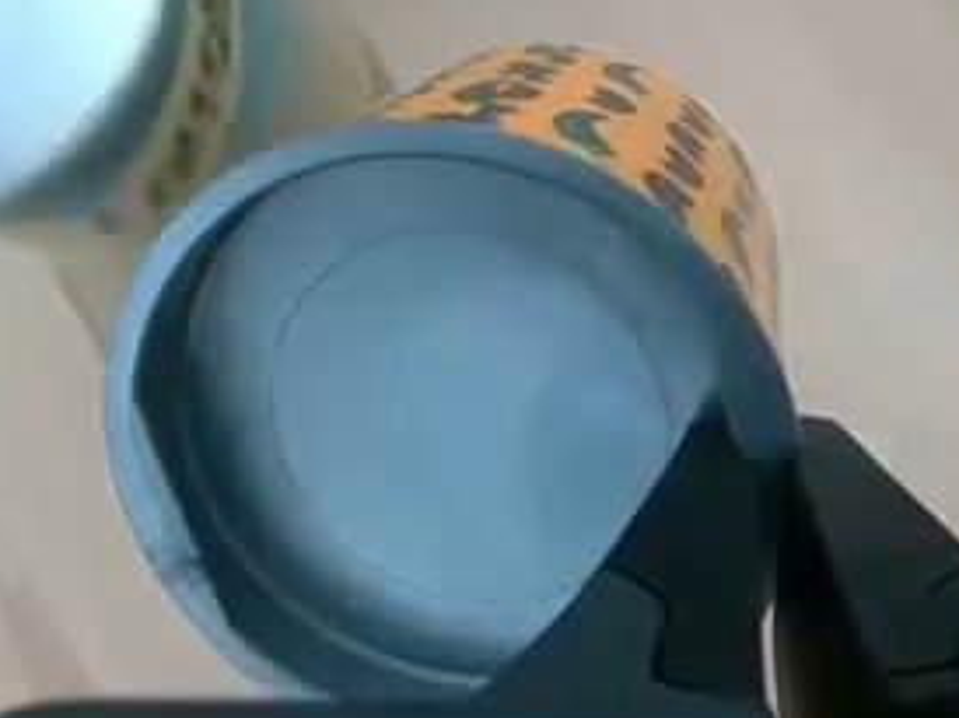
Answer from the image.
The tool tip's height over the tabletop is 11.3 cm.
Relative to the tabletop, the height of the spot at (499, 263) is 12.0 cm.
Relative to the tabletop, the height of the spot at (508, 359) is 11.7 cm.
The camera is 22.4 cm above the tabletop.
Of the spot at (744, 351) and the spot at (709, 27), the spot at (709, 27) is lower.
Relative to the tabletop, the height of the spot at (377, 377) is 11.6 cm.
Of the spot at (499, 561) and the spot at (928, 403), the spot at (499, 561) is higher.
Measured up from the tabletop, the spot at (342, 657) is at 11.1 cm.
